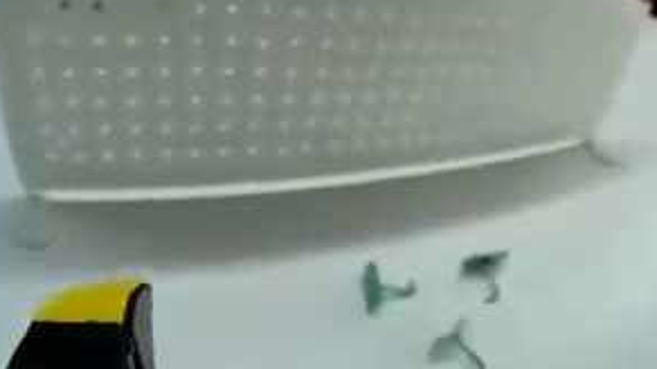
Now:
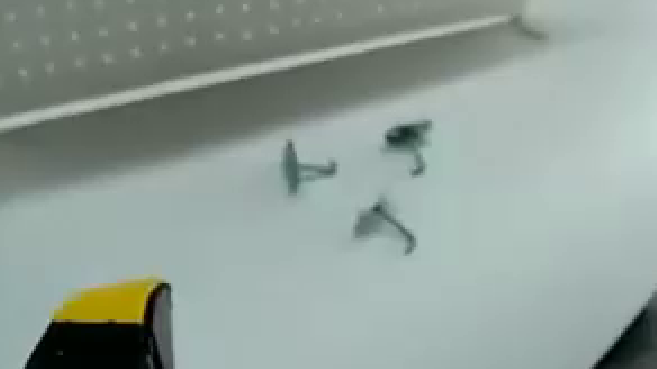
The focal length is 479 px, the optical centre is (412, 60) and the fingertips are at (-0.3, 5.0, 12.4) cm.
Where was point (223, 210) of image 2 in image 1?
[300, 320]
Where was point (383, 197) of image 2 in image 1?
[459, 325]
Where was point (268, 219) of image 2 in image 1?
[344, 335]
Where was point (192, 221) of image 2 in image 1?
[268, 327]
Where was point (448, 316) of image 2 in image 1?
out of view
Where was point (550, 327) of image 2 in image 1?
out of view
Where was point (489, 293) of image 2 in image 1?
out of view
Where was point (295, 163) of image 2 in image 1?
[376, 282]
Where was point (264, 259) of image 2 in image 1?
out of view
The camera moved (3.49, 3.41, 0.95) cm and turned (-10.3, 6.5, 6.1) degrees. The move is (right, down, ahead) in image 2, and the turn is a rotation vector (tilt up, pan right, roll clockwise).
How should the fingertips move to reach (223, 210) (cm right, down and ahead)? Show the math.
In image 1: (300, 320)
Lens distortion: too large to triangulate
Estimated depth ≈ 30.7 cm
Right of the camera ≈ -13.3 cm
Down from the camera ≈ 10.6 cm
From the fingertips = (right, down, depth) - fingertips = (-13.3, 10.6, 30.7) - (-0.3, 5.0, 12.4) = (-13.0, 5.6, 18.3) cm
Would the fingertips close on that exact spot? no
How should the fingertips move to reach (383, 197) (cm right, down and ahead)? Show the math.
In image 1: (459, 325)
Lens distortion: too large to triangulate
Estimated depth ≈ 35.2 cm
Right of the camera ≈ -2.2 cm
Down from the camera ≈ 10.4 cm
From the fingertips = (right, down, depth) - fingertips = (-2.2, 10.4, 35.2) - (-0.3, 5.0, 12.4) = (-1.9, 5.4, 22.8) cm
Would the fingertips close on that exact spot? no
